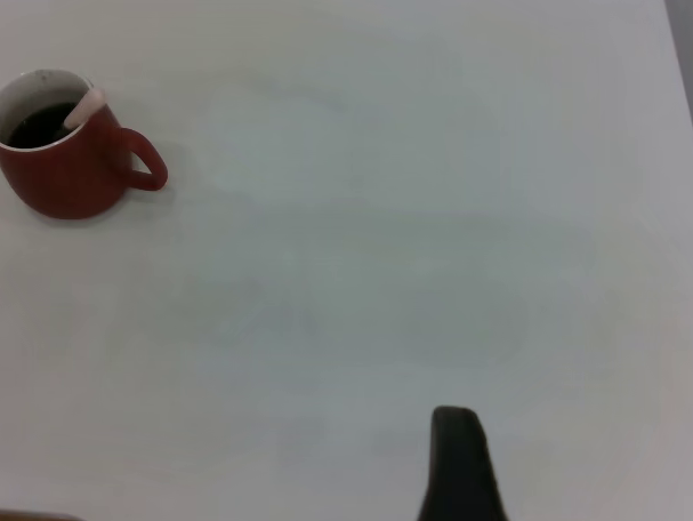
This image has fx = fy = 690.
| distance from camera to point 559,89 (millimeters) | 648 |
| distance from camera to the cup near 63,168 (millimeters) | 516 |
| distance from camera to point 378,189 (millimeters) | 589 |
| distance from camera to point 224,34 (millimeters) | 676 |
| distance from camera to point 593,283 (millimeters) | 547 |
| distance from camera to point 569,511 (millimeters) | 463 |
